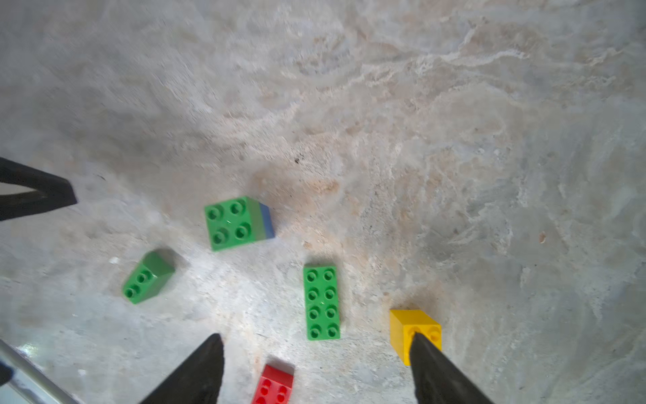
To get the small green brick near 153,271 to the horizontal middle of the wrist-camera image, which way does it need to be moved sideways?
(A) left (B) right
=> B
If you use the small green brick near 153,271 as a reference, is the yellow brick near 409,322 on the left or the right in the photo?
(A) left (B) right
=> B
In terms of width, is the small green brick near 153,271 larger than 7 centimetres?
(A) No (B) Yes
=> A
